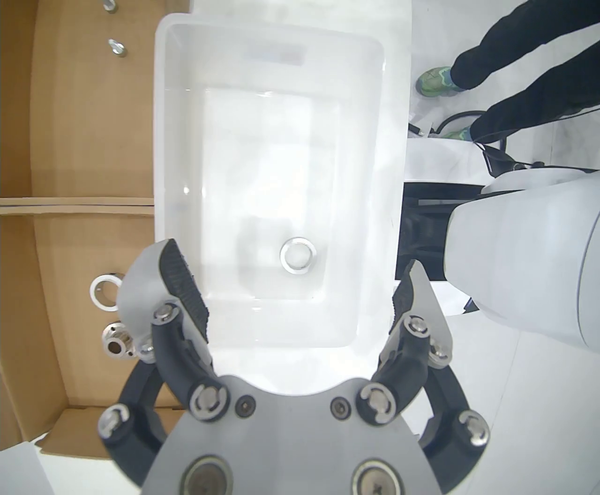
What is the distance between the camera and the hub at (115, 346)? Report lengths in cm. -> Depth: 28.7 centimetres.
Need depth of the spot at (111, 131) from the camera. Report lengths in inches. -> Looks like 10.3 inches.
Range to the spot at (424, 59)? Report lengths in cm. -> 95.5 centimetres from the camera.
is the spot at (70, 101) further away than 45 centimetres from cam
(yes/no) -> no
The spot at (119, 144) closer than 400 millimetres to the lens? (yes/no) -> yes
